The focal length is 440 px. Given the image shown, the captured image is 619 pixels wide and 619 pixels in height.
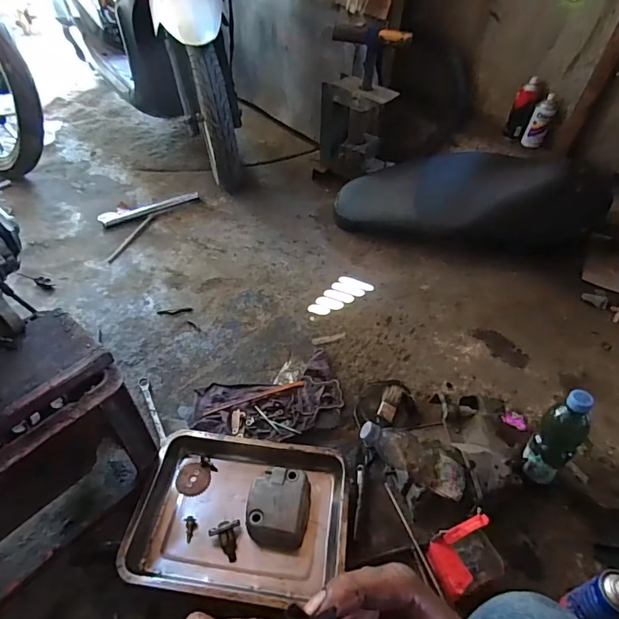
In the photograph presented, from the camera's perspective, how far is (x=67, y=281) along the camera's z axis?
123.9 centimetres

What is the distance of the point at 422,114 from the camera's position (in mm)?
1610

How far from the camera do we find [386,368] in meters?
0.991

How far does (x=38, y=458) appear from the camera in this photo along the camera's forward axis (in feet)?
1.965

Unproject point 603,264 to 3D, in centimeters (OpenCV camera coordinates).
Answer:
(84.1, -12.8, 126.9)

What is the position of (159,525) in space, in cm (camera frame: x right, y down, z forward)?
(-25.8, 37.2, 74.4)

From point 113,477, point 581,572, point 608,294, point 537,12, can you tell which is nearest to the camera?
point 581,572

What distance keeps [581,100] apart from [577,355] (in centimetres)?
80.1

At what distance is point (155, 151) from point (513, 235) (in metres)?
1.376

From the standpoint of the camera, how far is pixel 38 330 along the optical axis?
71.8cm

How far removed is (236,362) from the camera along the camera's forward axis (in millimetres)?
1038

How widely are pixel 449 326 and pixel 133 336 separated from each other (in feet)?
2.608

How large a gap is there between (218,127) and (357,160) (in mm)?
491

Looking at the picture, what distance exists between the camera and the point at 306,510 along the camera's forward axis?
2.496 feet

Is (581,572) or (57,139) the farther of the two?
(57,139)

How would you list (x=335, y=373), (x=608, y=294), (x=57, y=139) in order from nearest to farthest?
(x=335, y=373)
(x=608, y=294)
(x=57, y=139)

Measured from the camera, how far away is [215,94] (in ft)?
4.122

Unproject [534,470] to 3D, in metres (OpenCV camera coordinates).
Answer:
(0.389, 0.278, 0.758)

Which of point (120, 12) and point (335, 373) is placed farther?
point (120, 12)

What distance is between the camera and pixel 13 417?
1.990 feet

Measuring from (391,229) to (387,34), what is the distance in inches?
21.62

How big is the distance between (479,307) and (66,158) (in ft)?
5.294

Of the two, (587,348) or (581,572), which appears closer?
(581,572)
